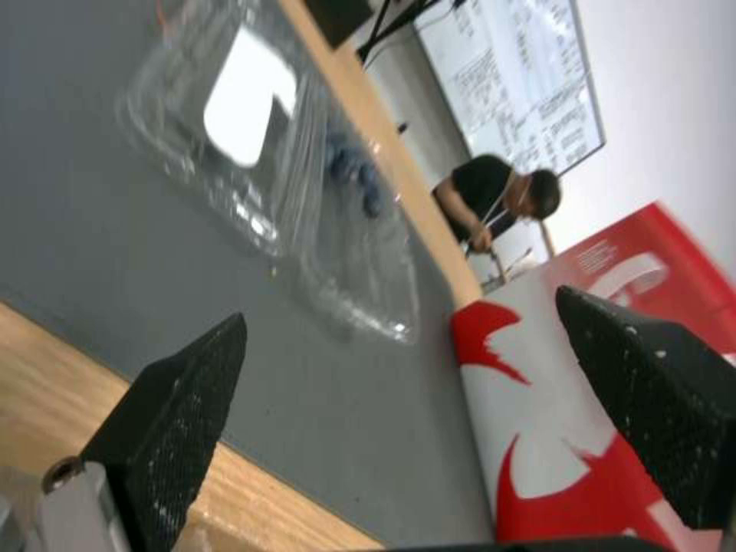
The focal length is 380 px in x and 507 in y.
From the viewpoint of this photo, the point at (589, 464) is 37.6 centimeters away.
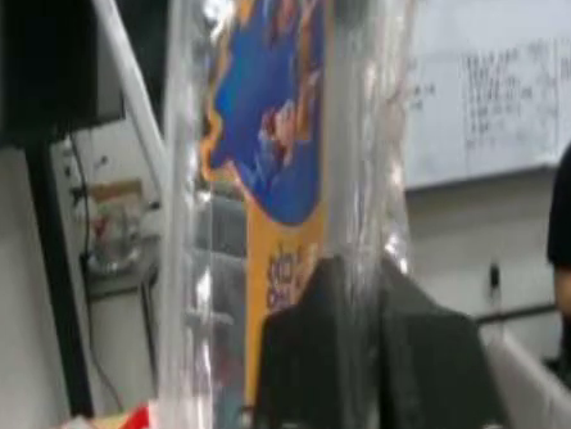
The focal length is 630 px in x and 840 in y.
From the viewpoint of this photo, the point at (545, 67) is 252.6 centimeters away.
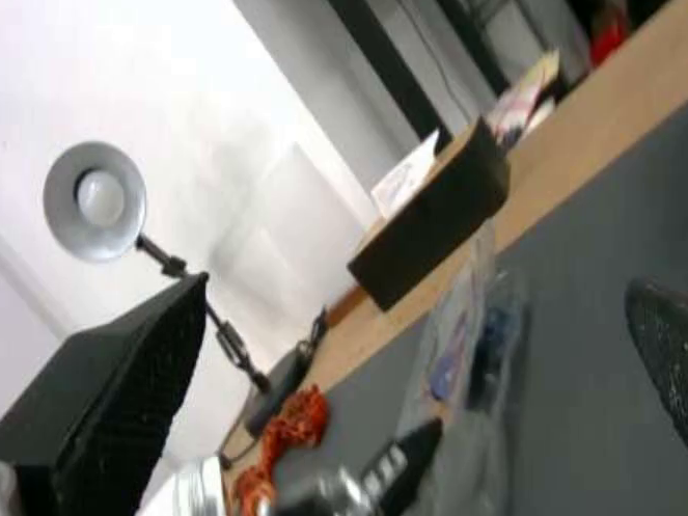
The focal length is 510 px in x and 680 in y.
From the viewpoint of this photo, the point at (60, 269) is 121.9 centimeters away.
